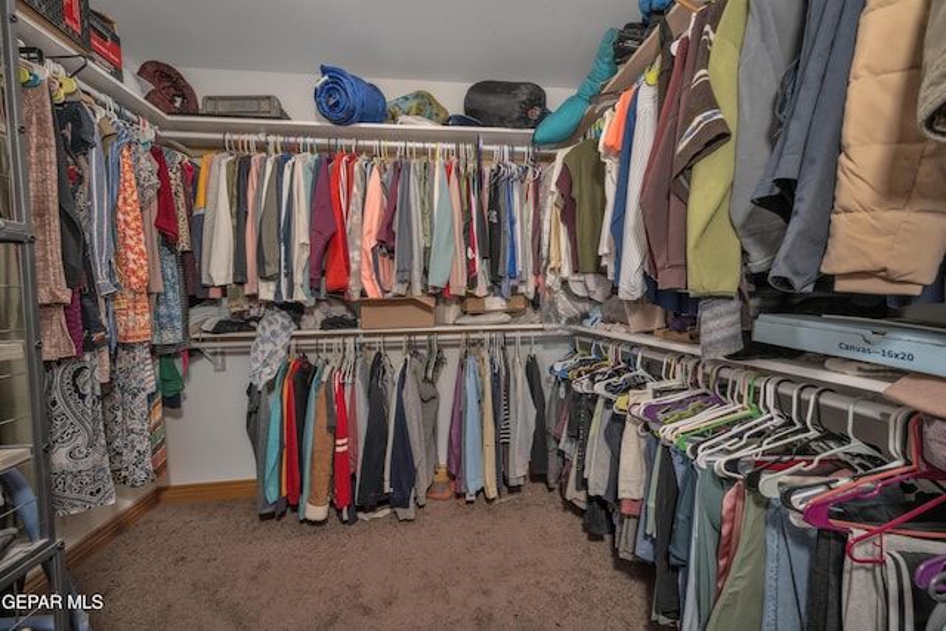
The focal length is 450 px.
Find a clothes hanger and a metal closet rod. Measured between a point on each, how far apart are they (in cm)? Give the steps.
Clothes hanger: pixel (837, 485), depth ≈ 115.3 cm
Metal closet rod: pixel (340, 142), depth ≈ 249.8 cm
Offset in the image plane ≈ 217.8 cm
Depth offset = 249.8 − 115.3 = 134.5 cm
Straight-line distance = √(offset in the image plane² + depth offset²) = √(217.8² + 134.5²) = 256.0 cm
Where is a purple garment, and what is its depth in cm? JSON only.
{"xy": [456, 432], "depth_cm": 257.9}
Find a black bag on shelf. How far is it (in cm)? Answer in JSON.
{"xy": [506, 104], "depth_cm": 254.3}
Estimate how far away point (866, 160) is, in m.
1.01
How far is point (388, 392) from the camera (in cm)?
250.0
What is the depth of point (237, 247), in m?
2.29
